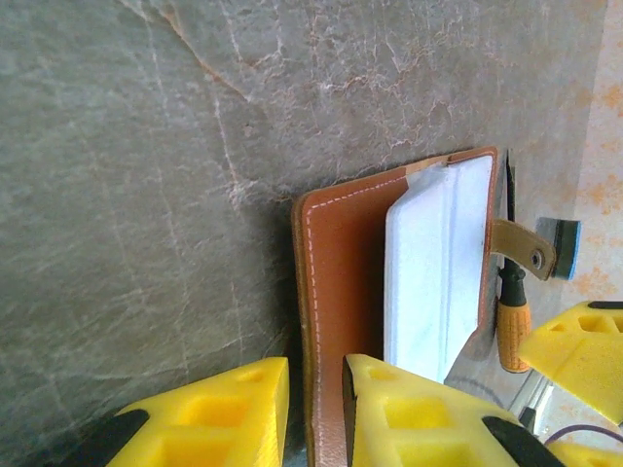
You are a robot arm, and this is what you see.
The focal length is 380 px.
Operator: Report the brown card holder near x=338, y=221's offset above or below the gripper's aim line in the gripper's own frame.
Robot: up 3.2 centimeters
Operator: How much do the fingers need to go left or right to get in line with the brown card holder?
Robot: right 0.7 centimeters
Operator: What's the remaining forward stroke to the brown card holder?
Robot: 2.1 centimeters
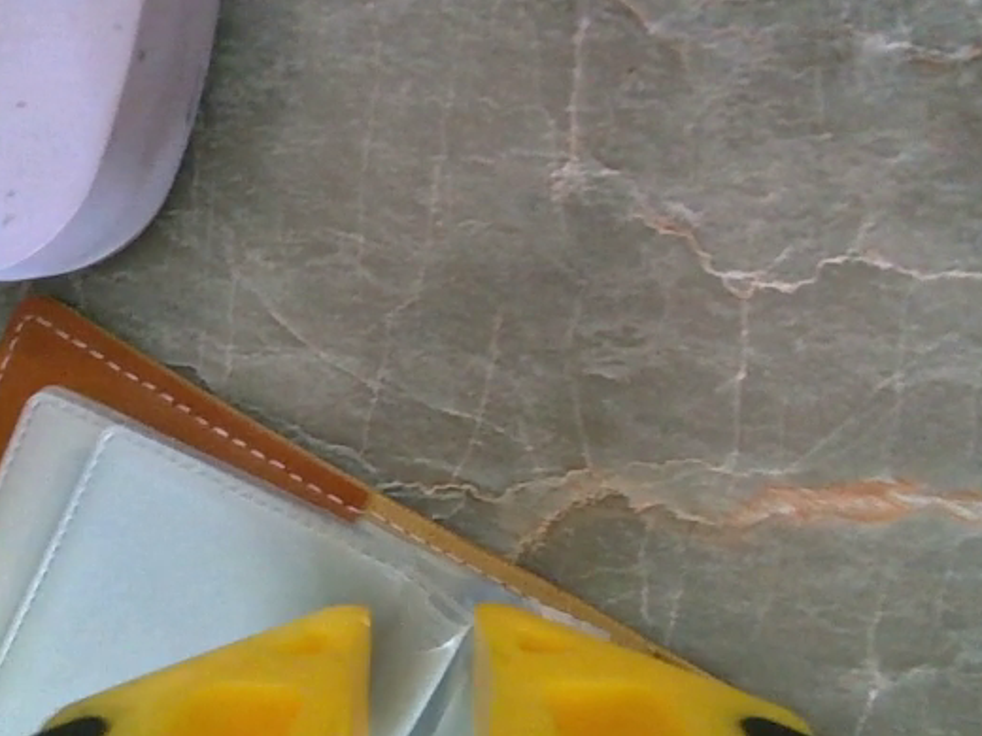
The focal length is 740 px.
Operator: Report the wallet's offset above or below the gripper's aim line in the gripper's own frame.
Robot: up 1.2 centimeters
Operator: How much do the fingers need to go left or right to get in line with the wallet?
Robot: left 3.8 centimeters
Operator: What's the remaining forward stroke to the wallet?
Robot: 0.7 centimeters
